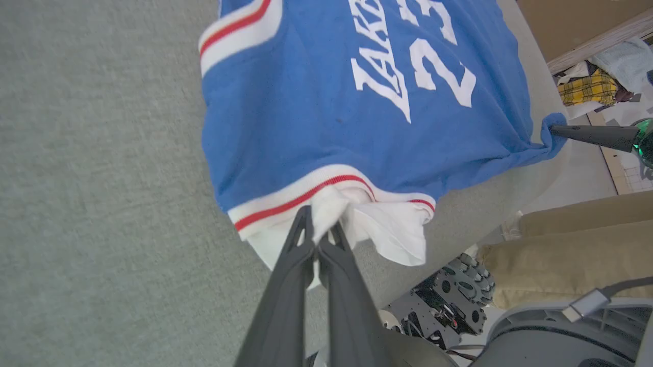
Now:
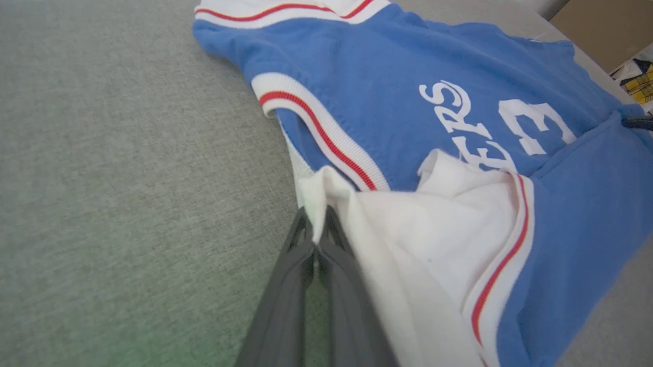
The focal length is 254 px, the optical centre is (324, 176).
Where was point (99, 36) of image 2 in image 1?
out of view
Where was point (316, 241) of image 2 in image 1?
on the gripper
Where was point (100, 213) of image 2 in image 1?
out of view
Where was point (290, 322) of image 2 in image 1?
on the gripper
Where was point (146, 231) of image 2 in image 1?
out of view
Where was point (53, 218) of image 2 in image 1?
out of view
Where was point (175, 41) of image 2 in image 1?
out of view
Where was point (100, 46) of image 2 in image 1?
out of view
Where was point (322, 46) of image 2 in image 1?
out of view
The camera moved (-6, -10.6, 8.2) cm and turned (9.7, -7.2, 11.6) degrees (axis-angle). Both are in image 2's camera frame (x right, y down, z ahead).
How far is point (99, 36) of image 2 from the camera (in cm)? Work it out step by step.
Same point in image 1: out of view, so can't triangulate
Estimated depth ≈ 14.9 cm
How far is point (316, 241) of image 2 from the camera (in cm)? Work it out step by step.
Same point in image 1: it moves with the camera, so can't triangulate
Estimated depth ≈ 7.9 cm
